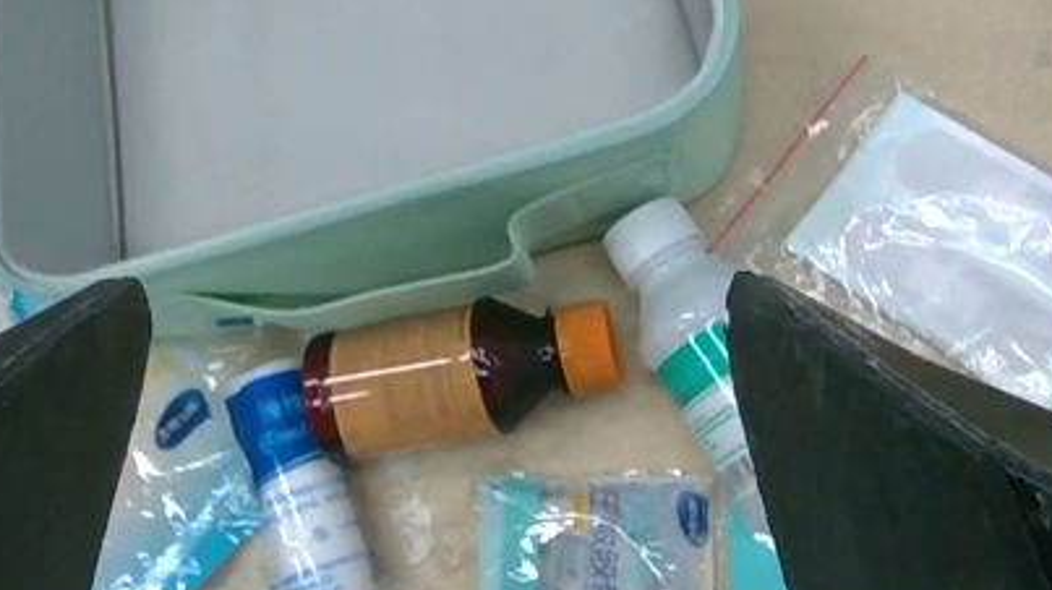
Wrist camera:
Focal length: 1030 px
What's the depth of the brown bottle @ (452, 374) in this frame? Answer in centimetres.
31.6 centimetres.
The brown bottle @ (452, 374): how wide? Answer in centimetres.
3.9 centimetres.
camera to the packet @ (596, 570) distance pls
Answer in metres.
0.316 metres.
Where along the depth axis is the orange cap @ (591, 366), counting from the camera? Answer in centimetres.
31.4 centimetres.
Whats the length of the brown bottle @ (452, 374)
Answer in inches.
3.9 inches.
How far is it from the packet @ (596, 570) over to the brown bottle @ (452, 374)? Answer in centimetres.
7.5 centimetres.
